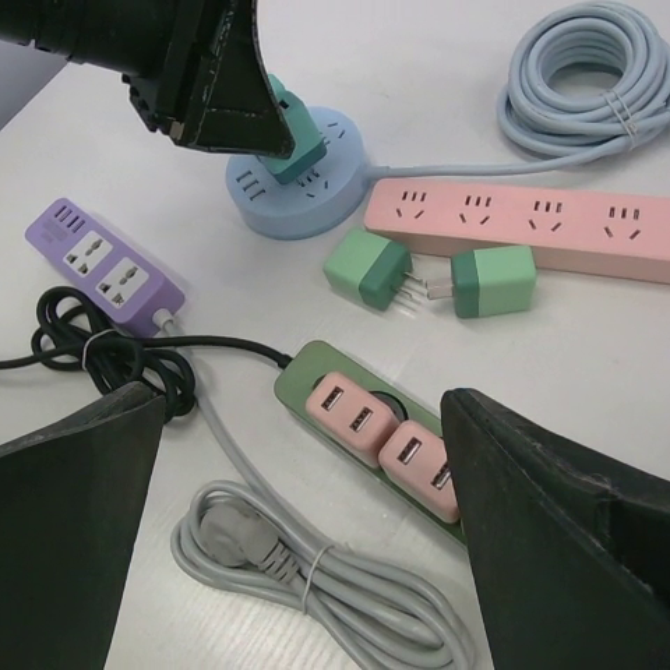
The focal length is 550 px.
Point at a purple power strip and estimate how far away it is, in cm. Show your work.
Pixel: (91, 257)
Opposite edges: (83, 290), (126, 244)
Span in the image = √((126 − 83)² + (290 − 244)²) = 63 px
True span ≈ 4.7 cm
Distance from the camera = focal length × true span ÷ span in the image = 550 × 4.7 ÷ 63 = 41.0 cm
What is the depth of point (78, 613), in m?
0.100
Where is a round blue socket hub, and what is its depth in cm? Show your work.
Pixel: (299, 210)
Opposite edges: (243, 218), (362, 142)
Span in the image = √((362 − 243)² + (218 − 142)²) = 141 px
True span ≈ 10.3 cm
Distance from the camera = focal length × true span ÷ span in the image = 550 × 10.3 ÷ 141 = 40.2 cm
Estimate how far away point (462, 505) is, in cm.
13.3
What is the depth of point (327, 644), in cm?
28.5
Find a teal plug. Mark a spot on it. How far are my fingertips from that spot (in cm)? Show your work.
Where the fingertips would meet: pixel (299, 399), depth ≈ 14.9 cm
Teal plug: pixel (494, 279), depth ≈ 30.7 cm
Forward = object depth − fingertip depth = 30.7 − 14.9 = 15.8 cm
Right of the fingertips ≈ 10.7 cm
Down from the fingertips ≈ -4.7 cm
Total distance = √(forward² + right² + down²) = √(15.8² + 10.7² + (-4.7)²) = 19.7 cm
